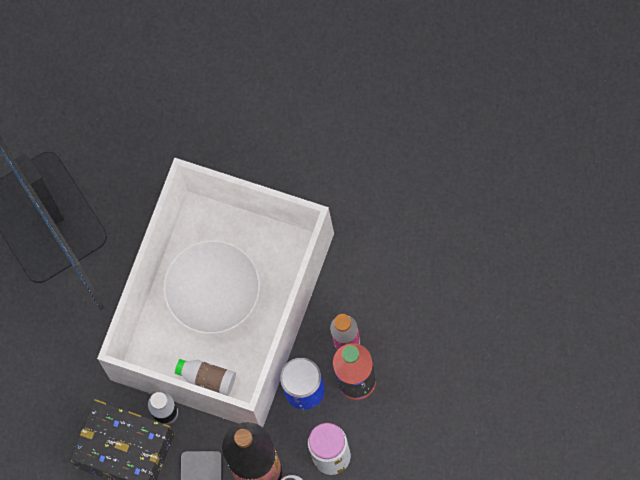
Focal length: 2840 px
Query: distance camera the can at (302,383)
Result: 5.14 m.
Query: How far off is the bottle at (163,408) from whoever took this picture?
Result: 5.16 m.
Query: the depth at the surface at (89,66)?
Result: 5.45 m.
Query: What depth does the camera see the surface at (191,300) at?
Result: 5.30 m.
